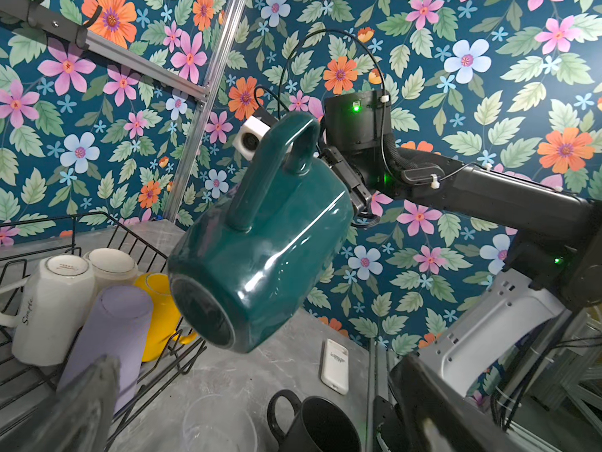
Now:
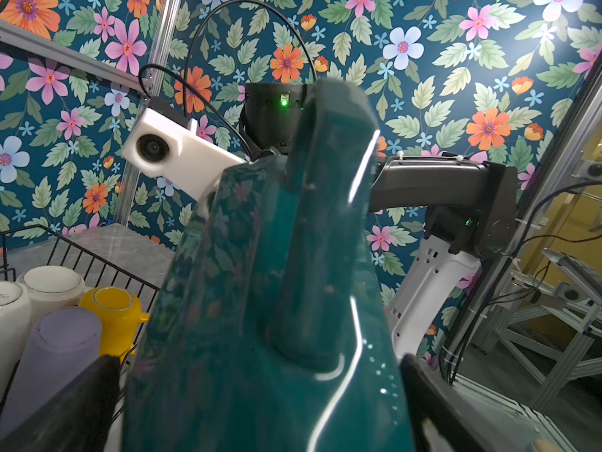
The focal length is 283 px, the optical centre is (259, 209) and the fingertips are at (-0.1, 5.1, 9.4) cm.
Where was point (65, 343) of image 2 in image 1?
[122, 315]
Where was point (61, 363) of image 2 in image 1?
[118, 330]
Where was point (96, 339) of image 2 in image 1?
[147, 317]
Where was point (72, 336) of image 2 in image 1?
[129, 309]
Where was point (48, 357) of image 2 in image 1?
[107, 324]
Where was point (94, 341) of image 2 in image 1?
[146, 318]
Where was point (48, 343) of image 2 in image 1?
[108, 312]
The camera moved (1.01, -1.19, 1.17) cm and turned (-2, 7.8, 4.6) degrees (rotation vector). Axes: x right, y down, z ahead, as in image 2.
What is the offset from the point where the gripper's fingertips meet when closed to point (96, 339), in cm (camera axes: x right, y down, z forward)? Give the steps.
Same point in image 1: (147, 317)
Lens distortion: small
With the camera's turn undone = (147, 317) rotated by (2, -7.8, -4.6) degrees = (111, 323)
Parallax in y = 323 - 339 = -16 px
Pixels from centre = 323 - 209 = 114 px
Depth = (focal length · move down - pixels from centre · move ahead) / parallax = (283 · (-1.19) - 114 · 1.17) / (-16) = (-336.77 - 133.38) / (-16) = -470.15 / (-16) = 29.4 cm
Right of the camera ≈ -16.9 cm
Down from the camera ≈ 12.7 cm
From the fingertips = (right, down, depth) - fingertips = (-16.9, 12.7, 29.4) - (-0.1, 5.1, 9.4) = (-16.8, 7.6, 20.0) cm
Would the fingertips close on that exact spot? no
